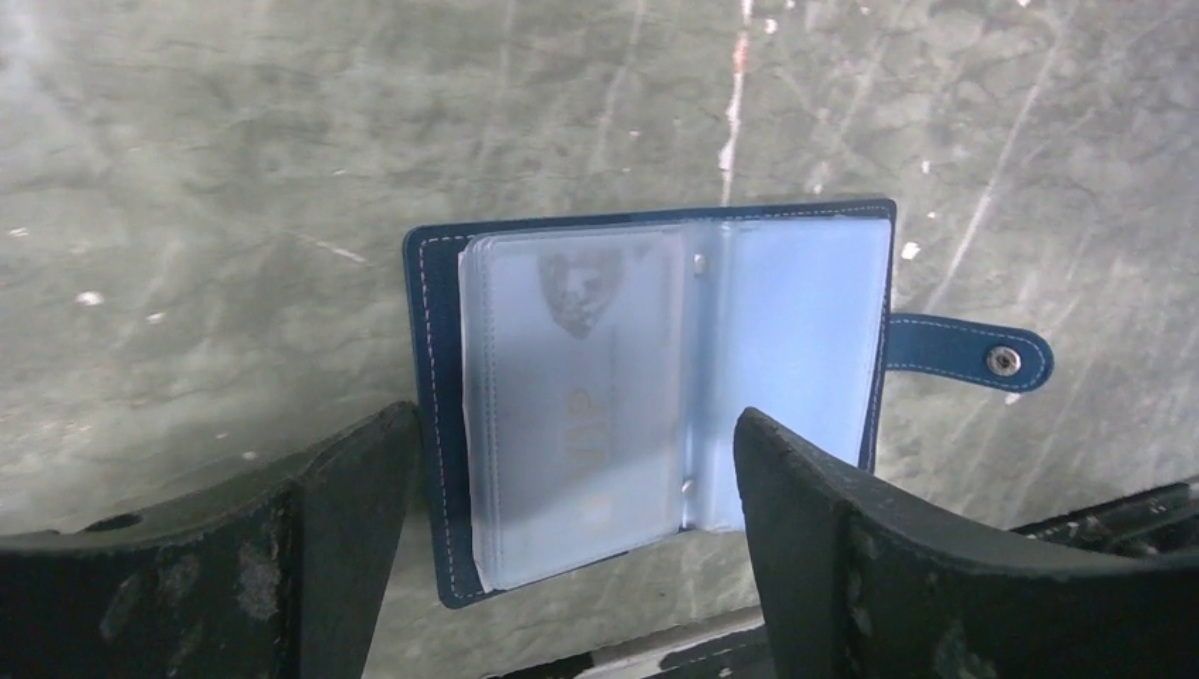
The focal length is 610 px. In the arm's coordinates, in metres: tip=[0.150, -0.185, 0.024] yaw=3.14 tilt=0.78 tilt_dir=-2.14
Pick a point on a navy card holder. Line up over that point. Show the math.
Navy card holder: at (614, 326)
Spot straight below the gripper: (556, 402)
Offset right in the picture ≈ 0.016 m
Offset up in the picture ≈ 0.018 m
Picture right, in the arm's axes = (cos(yaw), sin(yaw)) = (cos(3.14), sin(3.14)) = (-1.000, 0.002)
Picture up, in the arm's axes = (-sin(yaw), cos(yaw)) = (-0.002, -1.000)
Move = offset right * picture right + offset up * picture up = 0.016 * (-1.000, 0.002) + 0.018 * (-0.002, -1.000) = (-0.016, -0.018) m
Target = tip + move = (0.150, -0.185) + (-0.016, -0.018) = (0.134, -0.203) m
Length of the move = sqrt((-0.016)^2 + (-0.018)^2) = 0.024 m
Already lined up (within 0.02 m)? 0.024 >= 0.02, so no
